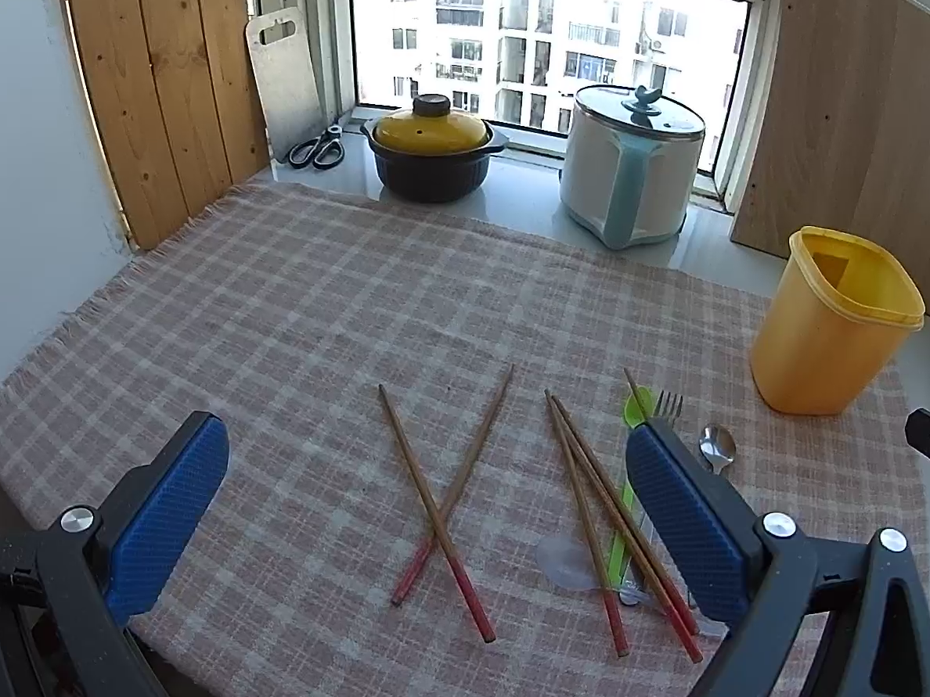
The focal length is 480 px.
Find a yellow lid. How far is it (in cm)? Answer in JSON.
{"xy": [430, 129], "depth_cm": 57.6}
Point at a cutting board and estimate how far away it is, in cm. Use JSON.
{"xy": [283, 62], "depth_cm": 67.6}
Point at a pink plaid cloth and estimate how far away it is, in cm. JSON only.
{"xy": [292, 299], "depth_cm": 47.6}
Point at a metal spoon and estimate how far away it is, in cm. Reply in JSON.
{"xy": [718, 447], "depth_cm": 32.5}
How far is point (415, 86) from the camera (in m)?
0.80
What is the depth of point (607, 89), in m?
0.56
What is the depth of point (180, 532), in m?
0.08
